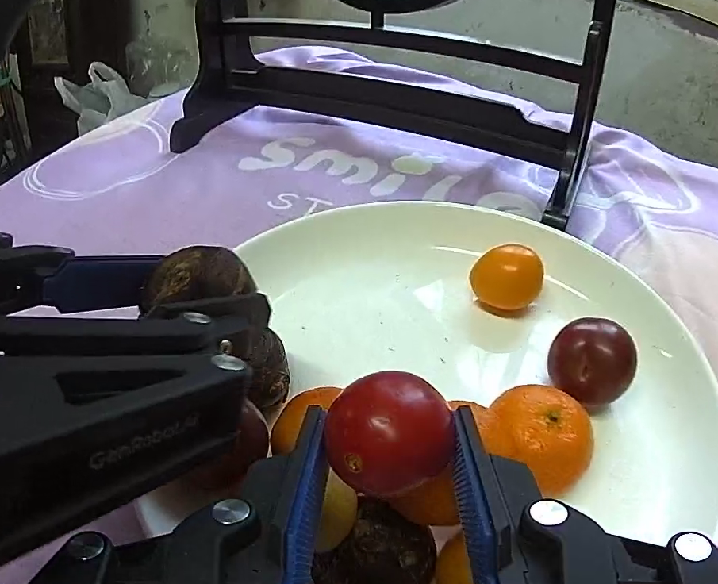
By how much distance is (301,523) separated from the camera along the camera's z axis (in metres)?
0.081

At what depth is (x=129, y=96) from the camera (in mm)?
1004

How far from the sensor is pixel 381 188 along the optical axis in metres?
0.344

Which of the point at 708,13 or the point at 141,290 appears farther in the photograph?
the point at 708,13

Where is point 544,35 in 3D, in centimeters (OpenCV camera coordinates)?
(35.3, -50.1, 80.7)

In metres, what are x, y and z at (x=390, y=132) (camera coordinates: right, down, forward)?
(0.027, -0.141, 0.419)

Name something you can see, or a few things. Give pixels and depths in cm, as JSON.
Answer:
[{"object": "red tomato", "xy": [389, 432], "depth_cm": 10.1}, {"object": "passion fruit", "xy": [197, 277], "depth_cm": 15.7}]

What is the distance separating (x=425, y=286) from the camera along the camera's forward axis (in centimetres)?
26.7

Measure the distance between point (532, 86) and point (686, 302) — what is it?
77.8cm

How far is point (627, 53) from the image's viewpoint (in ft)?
2.425

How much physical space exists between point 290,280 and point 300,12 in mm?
1028

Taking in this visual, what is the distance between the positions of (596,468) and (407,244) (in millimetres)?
159

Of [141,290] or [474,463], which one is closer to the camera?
[474,463]

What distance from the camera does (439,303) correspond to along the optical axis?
258 millimetres

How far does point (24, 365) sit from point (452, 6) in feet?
3.382

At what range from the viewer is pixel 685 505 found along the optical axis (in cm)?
14.7

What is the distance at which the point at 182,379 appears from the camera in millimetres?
80
